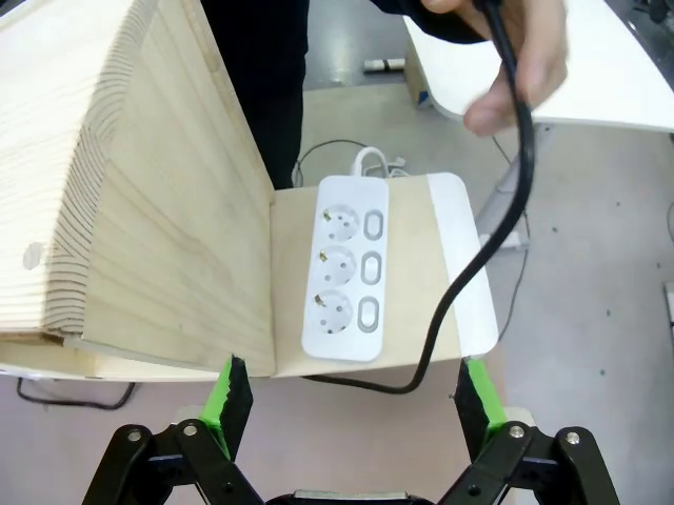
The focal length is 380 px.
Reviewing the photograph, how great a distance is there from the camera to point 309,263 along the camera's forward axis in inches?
14.89

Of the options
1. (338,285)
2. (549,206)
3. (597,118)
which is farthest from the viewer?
(549,206)

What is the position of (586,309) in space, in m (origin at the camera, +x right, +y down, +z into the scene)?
(0.970, 0.188, 1.265)

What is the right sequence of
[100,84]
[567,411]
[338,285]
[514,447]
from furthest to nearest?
[567,411] > [338,285] > [100,84] > [514,447]

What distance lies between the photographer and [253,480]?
0.362 metres

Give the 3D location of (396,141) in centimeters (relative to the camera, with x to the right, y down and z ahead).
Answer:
(24.5, -50.6, 153.7)

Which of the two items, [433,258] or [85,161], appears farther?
[433,258]

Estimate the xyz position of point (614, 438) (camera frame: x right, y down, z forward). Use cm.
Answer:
(108.5, 69.3, 109.5)

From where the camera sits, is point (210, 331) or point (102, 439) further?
point (102, 439)

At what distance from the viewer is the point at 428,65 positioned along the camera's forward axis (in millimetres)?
551

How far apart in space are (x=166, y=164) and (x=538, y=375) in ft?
4.577

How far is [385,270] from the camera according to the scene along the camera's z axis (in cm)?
34.0

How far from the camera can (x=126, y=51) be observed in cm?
11.5

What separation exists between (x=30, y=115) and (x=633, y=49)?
1032mm

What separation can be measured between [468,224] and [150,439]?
1.198 feet

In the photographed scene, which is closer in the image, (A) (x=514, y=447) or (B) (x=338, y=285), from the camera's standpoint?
(A) (x=514, y=447)

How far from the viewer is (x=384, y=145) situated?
153.3 centimetres

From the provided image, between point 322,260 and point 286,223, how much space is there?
0.249 ft

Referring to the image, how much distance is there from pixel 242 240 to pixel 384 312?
156mm

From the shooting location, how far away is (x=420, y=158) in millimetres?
1506

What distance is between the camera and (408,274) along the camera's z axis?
37.3 cm

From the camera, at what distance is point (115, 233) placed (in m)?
0.114

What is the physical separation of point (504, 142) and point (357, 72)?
76.8 cm
